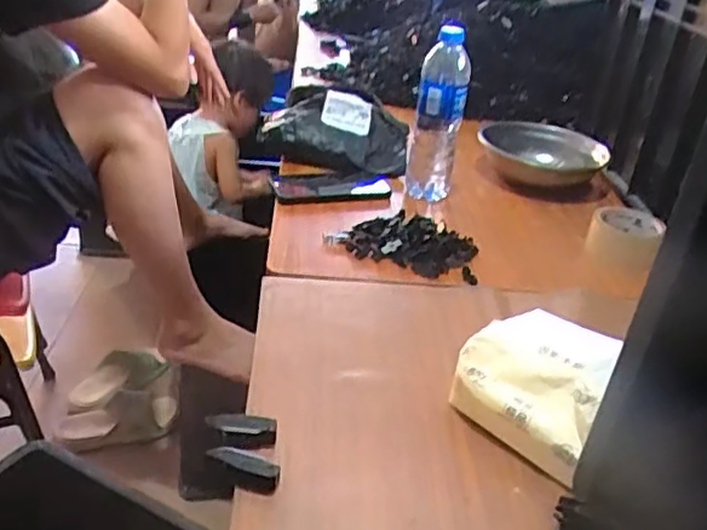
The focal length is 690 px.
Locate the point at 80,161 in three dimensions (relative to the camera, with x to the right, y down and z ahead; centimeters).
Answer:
(-35.2, -13.3, 88.8)

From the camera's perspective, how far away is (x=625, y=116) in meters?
1.195

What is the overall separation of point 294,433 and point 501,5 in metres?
1.422

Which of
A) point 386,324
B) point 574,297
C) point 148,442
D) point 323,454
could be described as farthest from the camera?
point 148,442

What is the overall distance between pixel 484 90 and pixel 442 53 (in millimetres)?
725

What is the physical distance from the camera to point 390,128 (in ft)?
3.847

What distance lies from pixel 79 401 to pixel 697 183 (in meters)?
1.296

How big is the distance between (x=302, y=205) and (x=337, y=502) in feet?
1.758

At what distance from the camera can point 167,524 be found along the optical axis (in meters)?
0.954

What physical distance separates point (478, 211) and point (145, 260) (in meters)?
0.500

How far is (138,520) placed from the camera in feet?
3.123

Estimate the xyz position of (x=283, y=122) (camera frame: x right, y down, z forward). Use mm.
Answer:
(-113, -231, 1118)

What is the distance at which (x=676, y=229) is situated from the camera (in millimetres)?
408

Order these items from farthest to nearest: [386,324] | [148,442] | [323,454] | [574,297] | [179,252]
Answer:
[148,442] > [179,252] > [574,297] > [386,324] > [323,454]

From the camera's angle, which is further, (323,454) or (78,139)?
(78,139)

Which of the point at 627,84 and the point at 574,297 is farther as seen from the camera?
the point at 627,84

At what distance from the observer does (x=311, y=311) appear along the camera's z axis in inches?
28.73

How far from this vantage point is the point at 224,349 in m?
1.067

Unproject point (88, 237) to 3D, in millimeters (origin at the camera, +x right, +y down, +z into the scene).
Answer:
(-730, -75, 1904)

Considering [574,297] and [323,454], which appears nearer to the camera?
[323,454]

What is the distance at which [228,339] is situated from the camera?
3.467 feet

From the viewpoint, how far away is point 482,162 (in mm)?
1183

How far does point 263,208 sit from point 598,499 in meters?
1.226
